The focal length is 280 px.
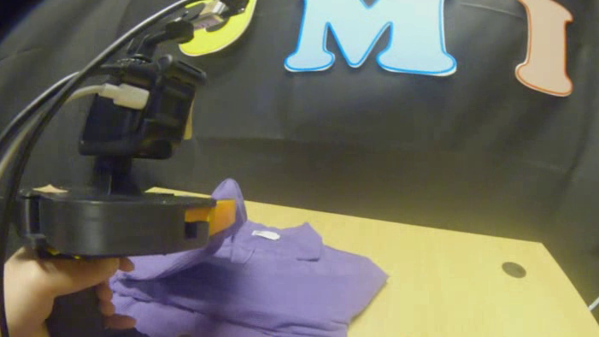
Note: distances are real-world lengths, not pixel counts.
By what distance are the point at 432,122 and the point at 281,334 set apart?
48.3 centimetres

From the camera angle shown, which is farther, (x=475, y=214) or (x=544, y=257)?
(x=475, y=214)

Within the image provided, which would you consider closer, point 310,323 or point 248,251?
point 310,323

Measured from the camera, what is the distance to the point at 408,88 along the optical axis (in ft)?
1.614

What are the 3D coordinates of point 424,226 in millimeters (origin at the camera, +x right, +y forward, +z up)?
(271, 537, -137)

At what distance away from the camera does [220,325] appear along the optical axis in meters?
0.260

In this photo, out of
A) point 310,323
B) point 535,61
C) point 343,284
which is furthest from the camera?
point 535,61

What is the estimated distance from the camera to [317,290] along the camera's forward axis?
1.015ft

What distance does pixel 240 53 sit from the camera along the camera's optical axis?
64.0 cm

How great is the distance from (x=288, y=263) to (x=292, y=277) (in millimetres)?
36

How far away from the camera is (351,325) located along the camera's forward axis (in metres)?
0.265

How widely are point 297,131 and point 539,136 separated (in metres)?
0.526

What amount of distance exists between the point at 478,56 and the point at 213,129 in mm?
651

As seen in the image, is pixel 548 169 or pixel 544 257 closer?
pixel 544 257

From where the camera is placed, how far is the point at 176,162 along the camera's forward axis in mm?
788

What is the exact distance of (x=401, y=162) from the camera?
530 mm

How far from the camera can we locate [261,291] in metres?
0.306

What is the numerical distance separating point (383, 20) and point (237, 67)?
0.363m

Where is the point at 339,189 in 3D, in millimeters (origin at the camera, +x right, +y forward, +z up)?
(88, 597, -52)

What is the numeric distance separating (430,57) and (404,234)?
0.401 metres

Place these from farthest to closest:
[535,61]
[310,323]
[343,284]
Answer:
[535,61] > [343,284] > [310,323]

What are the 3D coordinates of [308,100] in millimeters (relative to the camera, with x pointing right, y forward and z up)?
(16, 586, 170)

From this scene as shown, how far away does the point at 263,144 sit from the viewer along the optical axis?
2.140 feet
